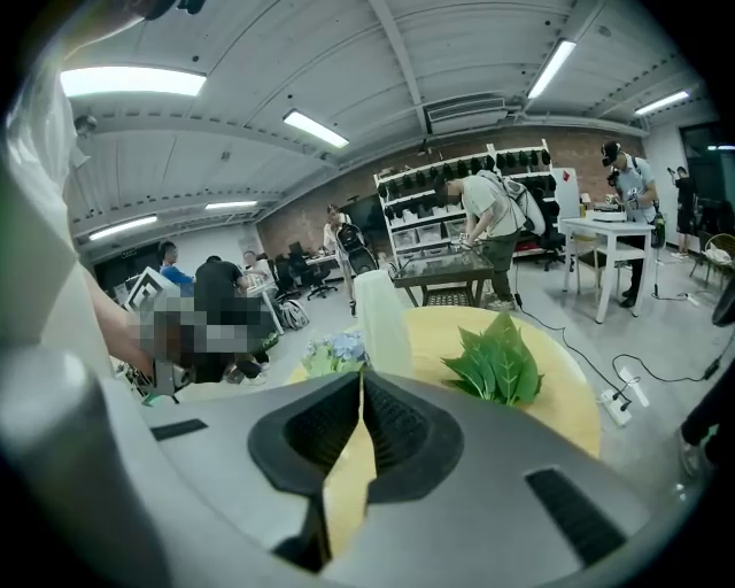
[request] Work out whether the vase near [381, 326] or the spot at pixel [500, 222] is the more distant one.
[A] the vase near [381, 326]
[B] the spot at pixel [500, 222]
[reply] B
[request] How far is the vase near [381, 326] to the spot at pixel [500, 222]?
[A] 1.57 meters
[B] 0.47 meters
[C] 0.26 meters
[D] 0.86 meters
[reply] A
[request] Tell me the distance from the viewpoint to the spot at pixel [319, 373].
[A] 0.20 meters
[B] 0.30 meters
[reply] B
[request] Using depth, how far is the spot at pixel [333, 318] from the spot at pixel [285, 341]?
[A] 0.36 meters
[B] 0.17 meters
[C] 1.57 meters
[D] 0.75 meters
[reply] D
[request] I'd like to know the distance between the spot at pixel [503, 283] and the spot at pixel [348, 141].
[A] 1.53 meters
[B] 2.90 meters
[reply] B
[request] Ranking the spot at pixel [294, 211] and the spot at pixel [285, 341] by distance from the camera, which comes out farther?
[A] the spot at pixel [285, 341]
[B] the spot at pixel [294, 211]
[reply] B
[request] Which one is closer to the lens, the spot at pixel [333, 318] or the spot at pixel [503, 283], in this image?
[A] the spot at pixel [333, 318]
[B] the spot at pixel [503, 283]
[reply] B
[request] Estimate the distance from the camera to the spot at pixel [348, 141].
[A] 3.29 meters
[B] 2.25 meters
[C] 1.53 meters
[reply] B
